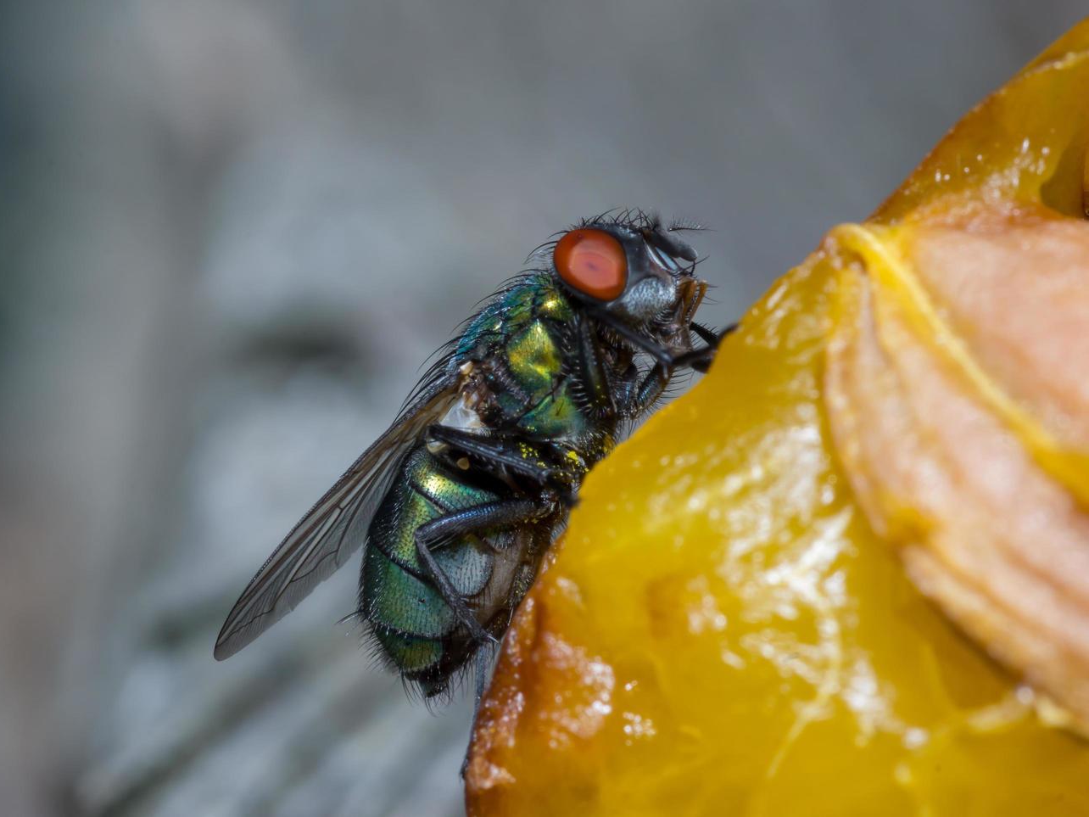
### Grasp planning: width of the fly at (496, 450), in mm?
3

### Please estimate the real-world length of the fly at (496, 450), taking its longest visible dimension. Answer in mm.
11

